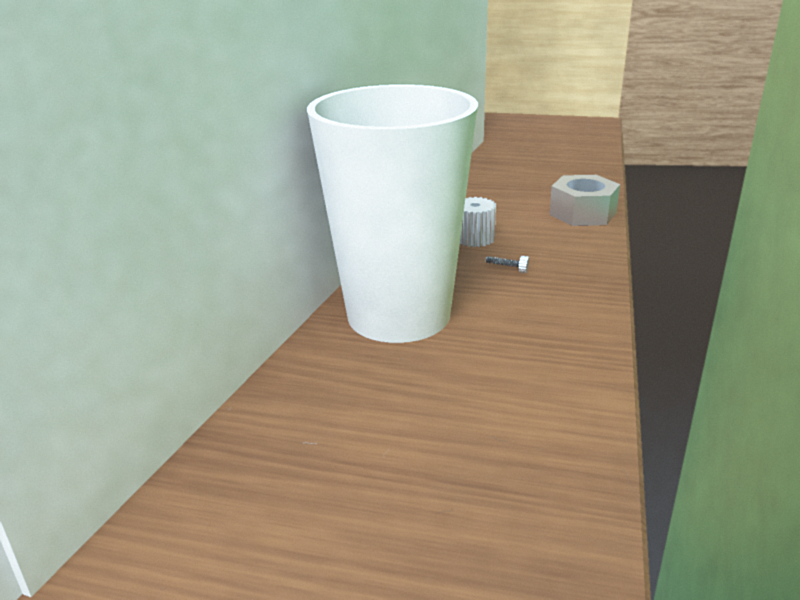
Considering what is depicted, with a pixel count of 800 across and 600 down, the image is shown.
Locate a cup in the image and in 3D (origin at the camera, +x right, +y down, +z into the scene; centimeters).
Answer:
(395, 201), at (-0.2, -4.2, 30.9)

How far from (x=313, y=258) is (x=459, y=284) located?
0.085 meters

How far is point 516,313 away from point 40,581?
0.240 metres

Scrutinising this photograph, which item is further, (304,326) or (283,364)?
(304,326)

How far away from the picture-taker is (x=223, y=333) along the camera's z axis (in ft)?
1.002

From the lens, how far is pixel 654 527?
1373 mm

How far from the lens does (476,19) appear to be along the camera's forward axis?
555mm

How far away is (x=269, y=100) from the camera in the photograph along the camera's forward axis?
0.309 metres

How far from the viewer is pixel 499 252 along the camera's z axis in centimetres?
43.7

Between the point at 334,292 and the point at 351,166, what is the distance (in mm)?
109

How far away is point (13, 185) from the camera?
199 mm

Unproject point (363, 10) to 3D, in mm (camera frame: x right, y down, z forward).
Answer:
(-19, -149, 377)

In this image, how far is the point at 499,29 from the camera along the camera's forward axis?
3.185 feet

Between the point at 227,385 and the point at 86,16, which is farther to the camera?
the point at 227,385

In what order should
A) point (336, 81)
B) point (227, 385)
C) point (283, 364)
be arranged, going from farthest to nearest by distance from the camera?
point (336, 81)
point (283, 364)
point (227, 385)

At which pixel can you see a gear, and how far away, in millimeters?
[478, 222], 438 millimeters

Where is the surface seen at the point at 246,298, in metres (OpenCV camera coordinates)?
(-0.067, -0.001, 0.318)

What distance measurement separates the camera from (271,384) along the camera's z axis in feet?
1.069

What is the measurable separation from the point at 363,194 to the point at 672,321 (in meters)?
1.873
